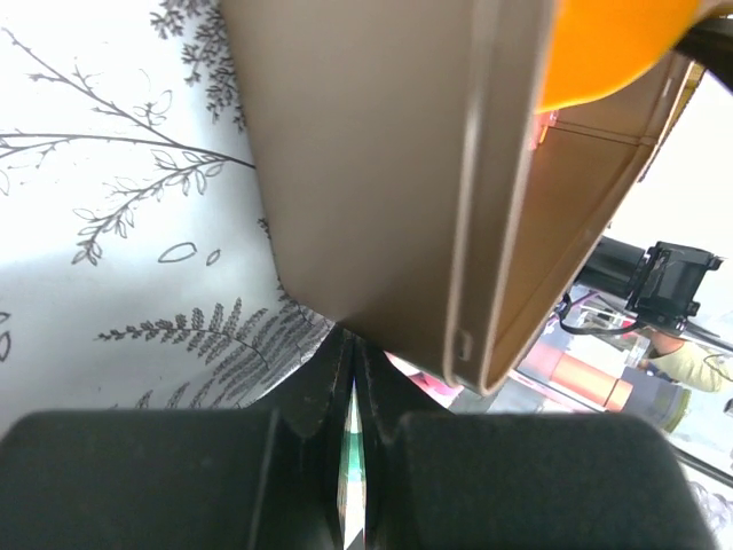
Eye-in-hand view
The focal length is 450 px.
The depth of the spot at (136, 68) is 0.074 metres.
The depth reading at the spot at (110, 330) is 0.089 metres.
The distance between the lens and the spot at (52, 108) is 0.067 metres.
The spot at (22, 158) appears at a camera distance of 0.067 metres.
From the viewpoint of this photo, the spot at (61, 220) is 0.074 metres away.
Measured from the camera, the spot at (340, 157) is 0.078 metres away.
